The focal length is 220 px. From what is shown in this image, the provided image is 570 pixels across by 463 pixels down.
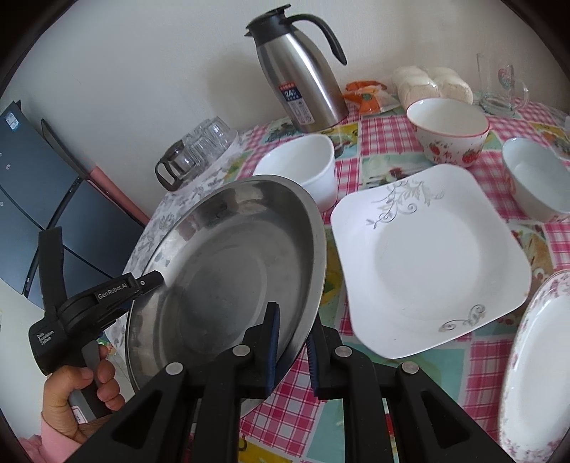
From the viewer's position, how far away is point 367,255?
200mm

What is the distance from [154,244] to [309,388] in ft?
1.616

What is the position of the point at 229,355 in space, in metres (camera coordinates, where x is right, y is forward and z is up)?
(-0.023, 0.075, -0.040)

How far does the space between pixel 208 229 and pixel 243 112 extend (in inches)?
20.22

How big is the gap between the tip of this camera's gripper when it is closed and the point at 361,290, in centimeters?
7.6

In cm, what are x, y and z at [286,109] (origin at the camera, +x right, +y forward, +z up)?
(-0.4, 37.8, 28.7)

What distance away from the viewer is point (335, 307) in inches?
7.74

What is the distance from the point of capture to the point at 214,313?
17.5cm

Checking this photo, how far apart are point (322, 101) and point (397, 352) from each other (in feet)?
1.346

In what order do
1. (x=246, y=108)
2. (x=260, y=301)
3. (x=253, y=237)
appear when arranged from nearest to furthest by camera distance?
(x=260, y=301), (x=253, y=237), (x=246, y=108)

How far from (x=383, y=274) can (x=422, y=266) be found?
1.52 inches

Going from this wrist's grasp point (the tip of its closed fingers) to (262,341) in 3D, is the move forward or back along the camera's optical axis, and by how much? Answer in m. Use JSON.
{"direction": "back", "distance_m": 0.042}

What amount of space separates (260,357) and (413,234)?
18.3 centimetres

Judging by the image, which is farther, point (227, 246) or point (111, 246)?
point (111, 246)

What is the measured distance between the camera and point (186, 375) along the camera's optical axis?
0.209 feet

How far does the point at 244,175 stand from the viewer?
411 mm

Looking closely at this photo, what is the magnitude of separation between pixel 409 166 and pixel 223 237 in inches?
9.66

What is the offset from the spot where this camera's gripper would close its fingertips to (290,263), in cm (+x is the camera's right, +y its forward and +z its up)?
(0.0, 3.0, 2.8)

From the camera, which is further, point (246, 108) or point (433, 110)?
point (246, 108)

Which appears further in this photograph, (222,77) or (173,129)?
(173,129)

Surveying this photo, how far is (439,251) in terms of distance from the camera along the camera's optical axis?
0.168m

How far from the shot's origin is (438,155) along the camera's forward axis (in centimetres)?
19.5

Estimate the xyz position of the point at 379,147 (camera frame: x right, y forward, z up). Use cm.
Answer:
(13.5, 28.0, 15.4)

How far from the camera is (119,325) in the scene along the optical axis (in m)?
0.378

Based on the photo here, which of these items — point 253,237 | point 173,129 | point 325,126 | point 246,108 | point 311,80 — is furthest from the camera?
point 173,129

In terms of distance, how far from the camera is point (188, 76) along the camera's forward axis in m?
0.452

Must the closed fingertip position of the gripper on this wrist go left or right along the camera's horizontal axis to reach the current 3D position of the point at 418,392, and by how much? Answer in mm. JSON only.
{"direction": "right", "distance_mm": 41}
